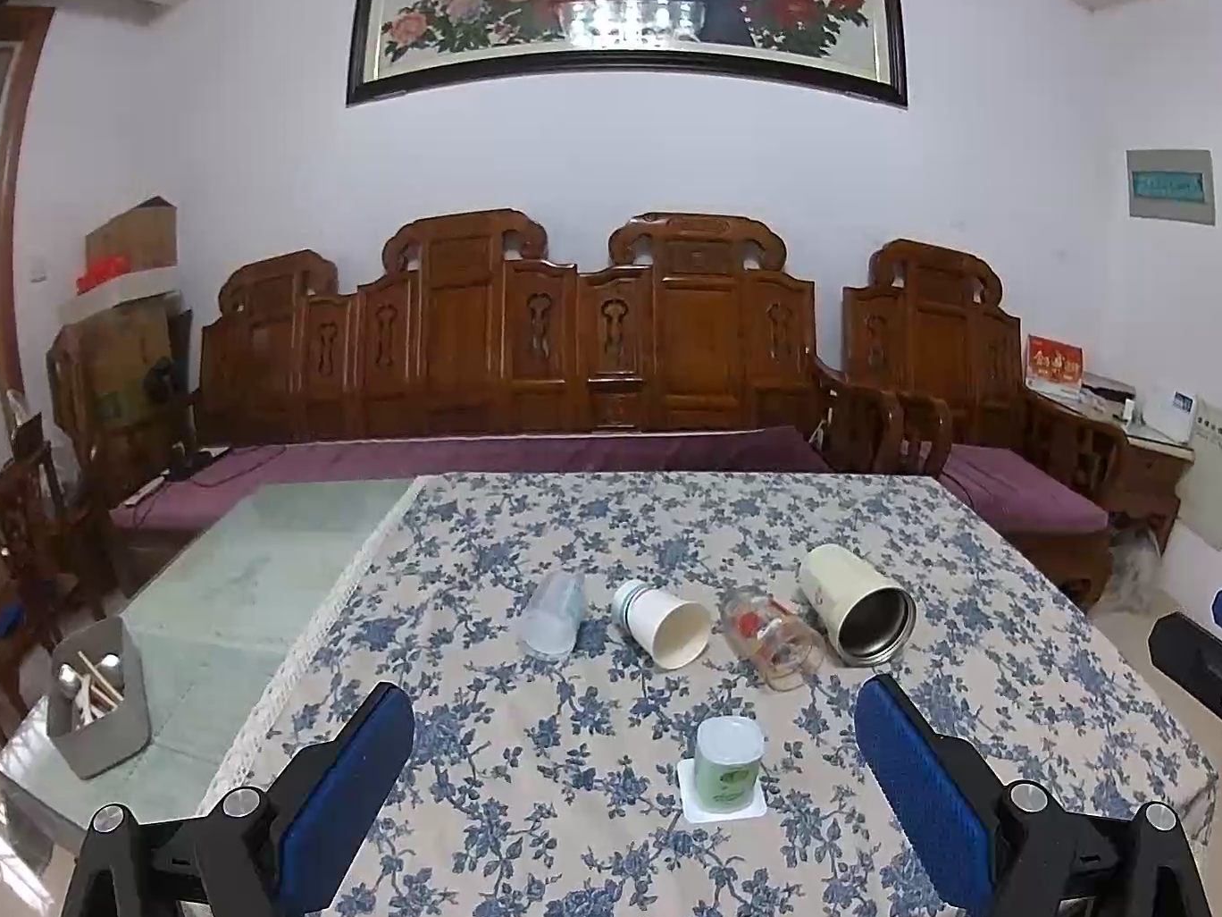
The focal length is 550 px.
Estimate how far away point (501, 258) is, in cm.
145.0
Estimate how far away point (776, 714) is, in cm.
46.0
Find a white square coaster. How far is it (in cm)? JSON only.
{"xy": [704, 815], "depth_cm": 36.6}
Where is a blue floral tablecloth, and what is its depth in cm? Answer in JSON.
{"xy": [548, 814], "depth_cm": 36.4}
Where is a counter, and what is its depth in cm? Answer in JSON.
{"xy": [1083, 726], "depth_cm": 39.4}
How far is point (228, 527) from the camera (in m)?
0.77
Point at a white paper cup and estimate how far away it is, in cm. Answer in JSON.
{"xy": [663, 624], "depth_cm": 49.1}
